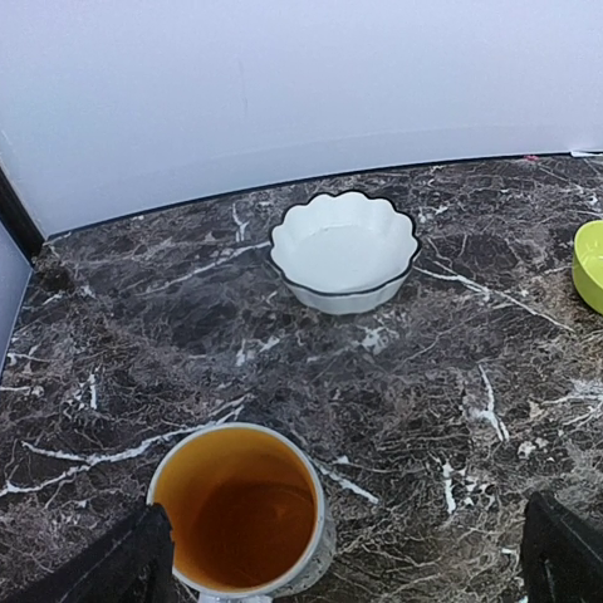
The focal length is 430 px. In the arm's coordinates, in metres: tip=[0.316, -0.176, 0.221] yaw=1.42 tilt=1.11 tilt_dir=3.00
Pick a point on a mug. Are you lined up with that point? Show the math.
Mug: at (238, 490)
Where the gripper would land if it went straight down: (351, 578)
Gap right in the image ≈ -0.074 m
Gap up in the image ≈ 0.054 m
Image right, in the arm's axes = (cos(yaw), sin(yaw)) = (cos(1.42), sin(1.42)) = (0.150, 0.989)
Image up, in the arm's axes = (-sin(yaw), cos(yaw)) = (-0.989, 0.150)
Move = gap right × image right + gap up × image up = -0.074 × (0.150, 0.989) + 0.054 × (-0.989, 0.150) = (-0.065, -0.065) m
New position = tip + move = (0.316, -0.176) + (-0.065, -0.065) = (0.251, -0.241) m
Distance to move = √((-0.065)² + (-0.065)²) = 0.092 m
Lined up (within 0.02 m)? 0.092 ≥ 0.02, so no
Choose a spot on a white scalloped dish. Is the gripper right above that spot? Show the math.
White scalloped dish: at (343, 250)
Where the gripper would land if it went straight down: (351, 578)
Gap right in the image ≈ -0.002 m
Gap up in the image ≈ 0.299 m
Image right, in the arm's axes = (cos(yaw), sin(yaw)) = (cos(1.42), sin(1.42)) = (0.150, 0.989)
Image up, in the arm's axes = (-sin(yaw), cos(yaw)) = (-0.989, 0.150)
Move = gap right × image right + gap up × image up = -0.002 × (0.150, 0.989) + 0.299 × (-0.989, 0.150) = (-0.296, 0.043) m
New position = tip + move = (0.316, -0.176) + (-0.296, 0.043) = (0.020, -0.133) m
Distance to move = √((-0.296)² + 0.043²) = 0.299 m
Lined up (within 0.02 m)? 0.299 ≥ 0.02, so no
